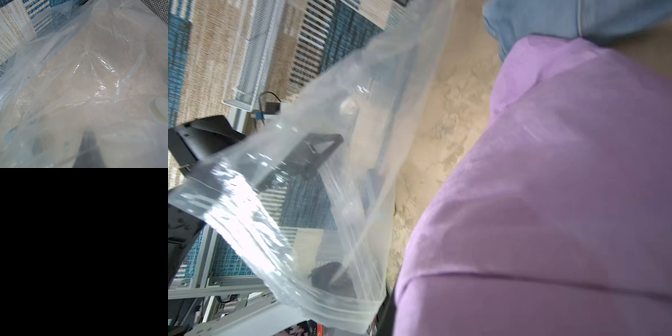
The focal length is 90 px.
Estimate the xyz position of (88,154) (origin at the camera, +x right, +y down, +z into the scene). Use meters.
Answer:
(0.011, 0.158, 0.229)

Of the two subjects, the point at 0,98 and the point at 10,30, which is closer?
the point at 10,30

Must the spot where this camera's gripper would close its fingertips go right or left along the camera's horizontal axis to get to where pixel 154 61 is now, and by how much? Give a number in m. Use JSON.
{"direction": "right", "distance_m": 0.240}

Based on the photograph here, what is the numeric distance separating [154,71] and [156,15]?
22.7 centimetres

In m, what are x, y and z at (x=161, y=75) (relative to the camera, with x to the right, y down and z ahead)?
(0.268, -0.027, 0.301)

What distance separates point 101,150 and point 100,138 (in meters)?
0.027

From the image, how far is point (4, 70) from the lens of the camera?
0.925 feet

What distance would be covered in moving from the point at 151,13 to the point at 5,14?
47.0cm

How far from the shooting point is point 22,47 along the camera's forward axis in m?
0.278

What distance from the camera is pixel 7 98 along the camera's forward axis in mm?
274

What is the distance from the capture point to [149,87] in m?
0.288

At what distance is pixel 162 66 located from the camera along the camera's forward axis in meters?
0.308

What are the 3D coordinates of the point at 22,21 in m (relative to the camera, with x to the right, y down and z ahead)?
(-0.143, -0.137, 0.229)

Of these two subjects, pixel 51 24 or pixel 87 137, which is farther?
pixel 51 24

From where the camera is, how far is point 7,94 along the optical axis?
0.919 feet

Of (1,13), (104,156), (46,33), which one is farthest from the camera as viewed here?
(46,33)

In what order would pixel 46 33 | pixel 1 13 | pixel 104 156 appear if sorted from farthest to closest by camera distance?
1. pixel 46 33
2. pixel 104 156
3. pixel 1 13

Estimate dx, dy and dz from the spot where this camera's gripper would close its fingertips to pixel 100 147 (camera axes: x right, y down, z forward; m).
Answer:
(0.035, 0.104, 0.144)

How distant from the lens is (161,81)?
0.296 m

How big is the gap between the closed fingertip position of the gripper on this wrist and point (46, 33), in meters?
0.312

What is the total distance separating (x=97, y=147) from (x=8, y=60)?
0.319 m

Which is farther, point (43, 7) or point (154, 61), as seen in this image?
point (154, 61)

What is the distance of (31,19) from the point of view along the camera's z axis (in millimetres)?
243

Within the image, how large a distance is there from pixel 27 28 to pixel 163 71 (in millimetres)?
437

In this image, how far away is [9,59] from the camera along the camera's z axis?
0.271 meters

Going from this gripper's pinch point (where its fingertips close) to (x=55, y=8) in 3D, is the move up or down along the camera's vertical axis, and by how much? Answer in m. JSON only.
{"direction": "up", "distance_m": 0.256}

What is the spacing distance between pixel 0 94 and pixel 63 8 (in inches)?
11.79
